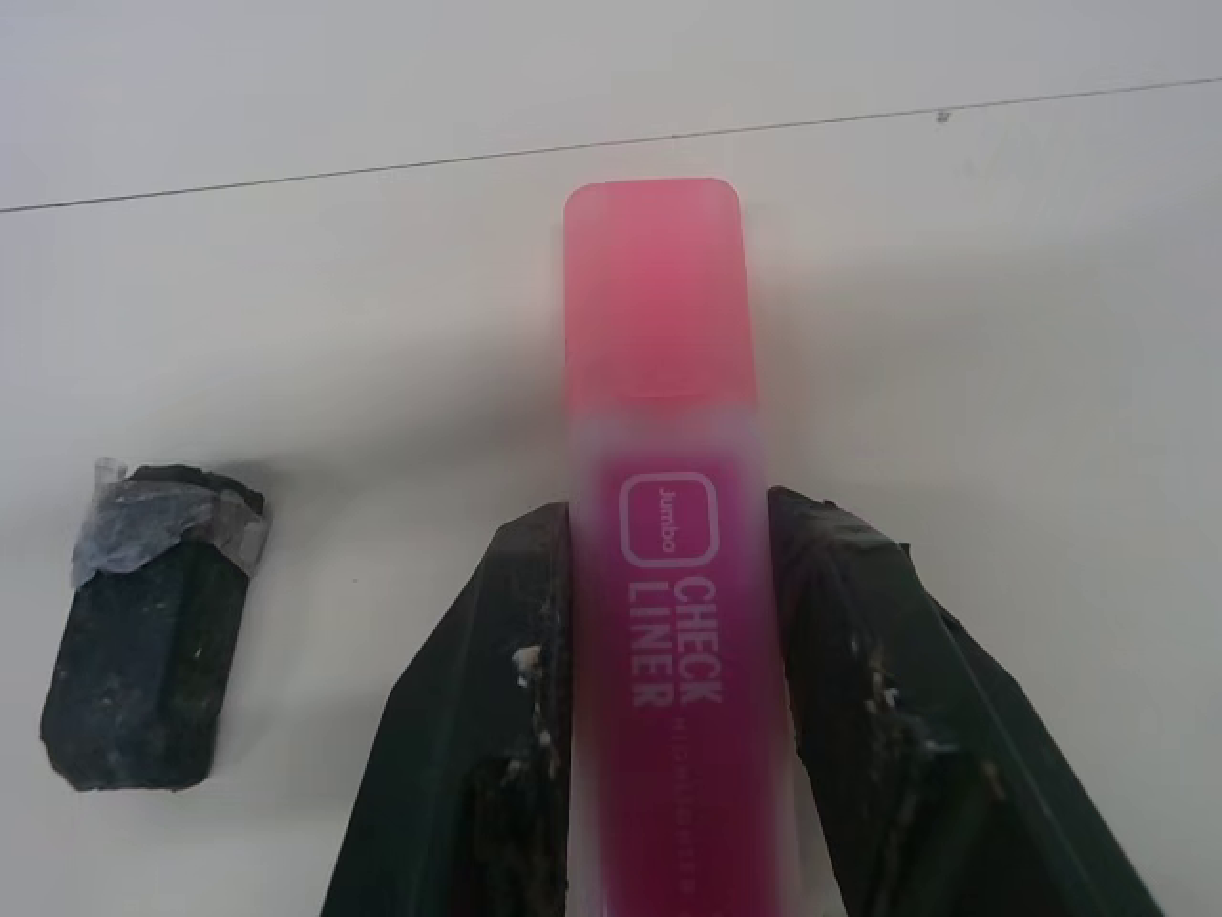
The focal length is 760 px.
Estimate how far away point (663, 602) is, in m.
0.080
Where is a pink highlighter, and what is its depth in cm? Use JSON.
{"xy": [684, 831], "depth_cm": 7.5}
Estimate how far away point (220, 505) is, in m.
0.091
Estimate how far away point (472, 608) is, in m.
0.071
